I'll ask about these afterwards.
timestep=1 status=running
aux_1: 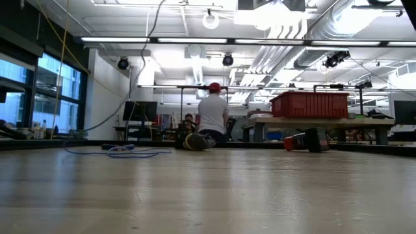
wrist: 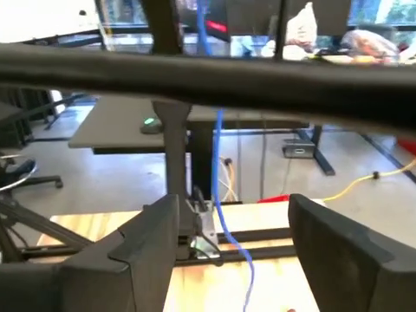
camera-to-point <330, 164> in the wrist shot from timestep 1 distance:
7.6 ft
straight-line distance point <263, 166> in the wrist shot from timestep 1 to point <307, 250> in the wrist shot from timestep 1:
7.5 ft
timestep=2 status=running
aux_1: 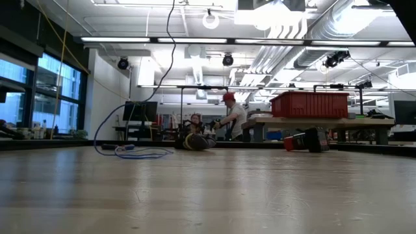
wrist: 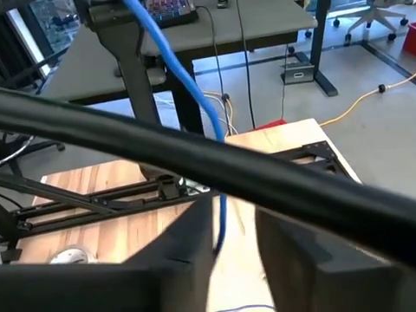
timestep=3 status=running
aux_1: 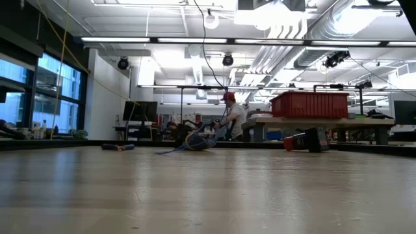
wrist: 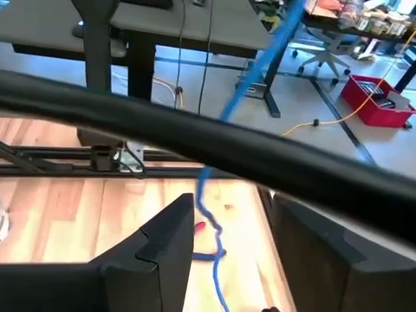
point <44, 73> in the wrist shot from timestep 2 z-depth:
9.5 ft
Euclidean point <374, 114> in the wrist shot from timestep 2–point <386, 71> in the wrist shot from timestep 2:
2.0 ft
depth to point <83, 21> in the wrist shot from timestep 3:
1.4 ft
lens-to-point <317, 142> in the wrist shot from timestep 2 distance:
2.2 ft
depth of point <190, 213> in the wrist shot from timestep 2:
0.3 ft
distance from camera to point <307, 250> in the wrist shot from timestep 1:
0.3 ft
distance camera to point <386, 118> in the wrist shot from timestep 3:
8.1 ft
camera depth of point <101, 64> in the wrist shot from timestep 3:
1.5 ft
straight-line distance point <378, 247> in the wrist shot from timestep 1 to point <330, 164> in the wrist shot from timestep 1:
8.1 ft
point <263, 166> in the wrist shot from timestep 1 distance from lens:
7.7 ft
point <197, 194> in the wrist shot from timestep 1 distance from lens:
2.6 ft
